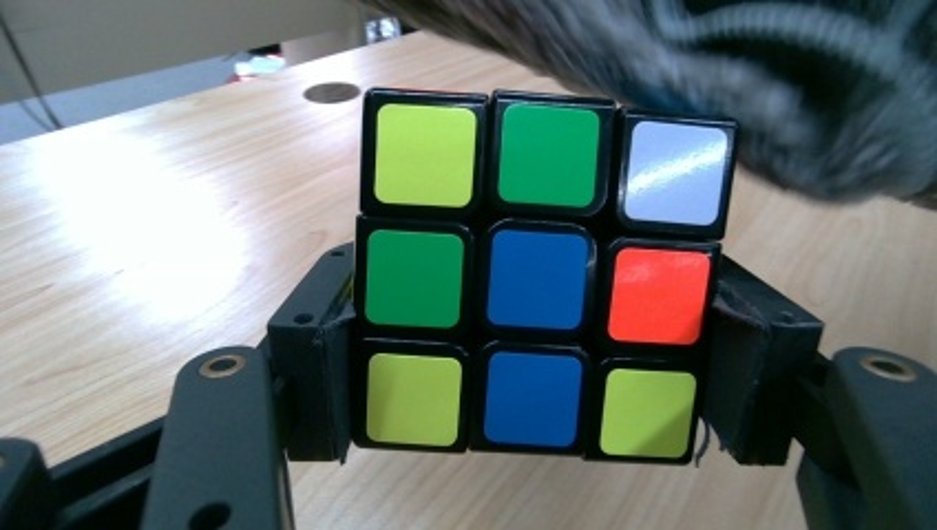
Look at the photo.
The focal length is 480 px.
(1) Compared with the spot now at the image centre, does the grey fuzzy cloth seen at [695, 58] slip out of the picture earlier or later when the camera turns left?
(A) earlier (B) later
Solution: A
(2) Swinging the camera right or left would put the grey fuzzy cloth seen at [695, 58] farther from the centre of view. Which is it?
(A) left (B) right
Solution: A
